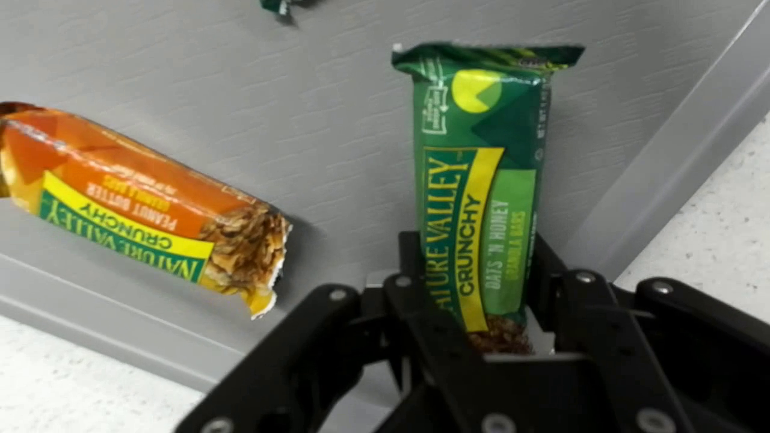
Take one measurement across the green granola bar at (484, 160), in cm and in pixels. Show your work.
Actual size ≈ 9.3 cm
Opposite edges: (479, 342), (488, 46)
Apparent size = √((488 − 479)² + (342 − 46)²) = 296 px
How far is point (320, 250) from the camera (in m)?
0.206
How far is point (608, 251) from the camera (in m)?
0.193
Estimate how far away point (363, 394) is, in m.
0.243
